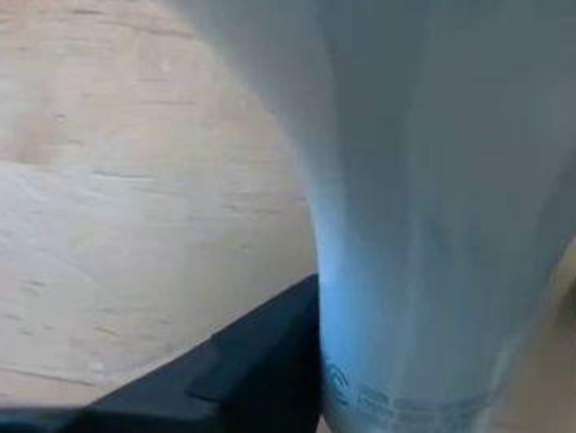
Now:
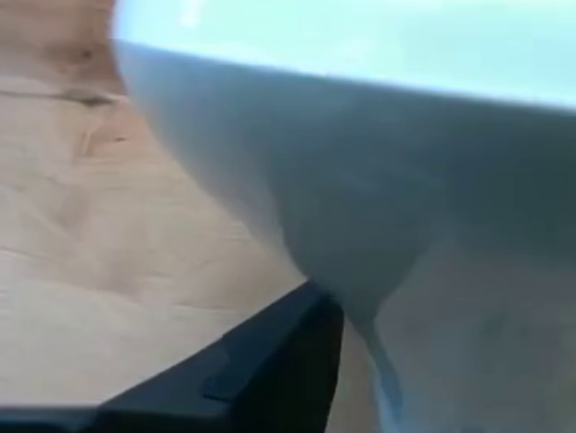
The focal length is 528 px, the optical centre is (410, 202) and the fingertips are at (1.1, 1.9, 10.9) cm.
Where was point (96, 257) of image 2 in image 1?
[1, 125]
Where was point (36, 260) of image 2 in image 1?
out of view
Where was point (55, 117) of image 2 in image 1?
out of view
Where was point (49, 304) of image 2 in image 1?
out of view
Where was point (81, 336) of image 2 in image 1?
out of view
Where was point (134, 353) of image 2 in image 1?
[54, 227]
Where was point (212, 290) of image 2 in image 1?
[131, 157]
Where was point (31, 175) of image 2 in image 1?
out of view
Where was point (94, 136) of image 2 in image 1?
out of view
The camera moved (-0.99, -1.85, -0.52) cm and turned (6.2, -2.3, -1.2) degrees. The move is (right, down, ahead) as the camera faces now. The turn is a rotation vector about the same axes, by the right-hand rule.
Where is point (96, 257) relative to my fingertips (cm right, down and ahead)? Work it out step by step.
Match in image 1: (1, 125)
Lens distortion: small
Corrected for the turn = (1, 125) rotated by (-6.2, 2.3, 1.2) degrees = (39, 176)
Shift in y = 176 - 257 = -81 px
Pixels from centre = 176 - 202 = -26 px
Depth = (focal length * move down - pixels from centre * move ahead) / shift = (528 * (-1.85) - (-26) * (-0.52)) / (-81) = (-976.8 - 13.52) / (-81) = -990.32 / (-81) = 12.2 cm
Right of the camera = (x - centre x) * depth / focal length = (96 - 410) * 12.2 / 528 = -7.3 cm
Down from the camera = (y - centre y) * depth / focal length = (257 - 202) * 12.2 / 528 = 1.3 cm
Offset = (right, down, depth) - fingertips = (-7.3, 1.3, 12.2) - (1.1, 1.9, 10.9) = (-8.4, -0.6, 1.3) cm
Between the fingers? no
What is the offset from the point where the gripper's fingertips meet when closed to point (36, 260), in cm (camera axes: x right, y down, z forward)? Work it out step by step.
Match in image 1: out of view, so can't triangulate
Depth by eye: about 12.2 cm
Right of the camera: about -8.8 cm
Down from the camera: about 1.4 cm
Offset = (right, down, depth) - fingertips = (-8.8, 1.4, 12.2) - (1.1, 1.9, 10.9) = (-9.9, -0.5, 1.3) cm
Between the fingers? no
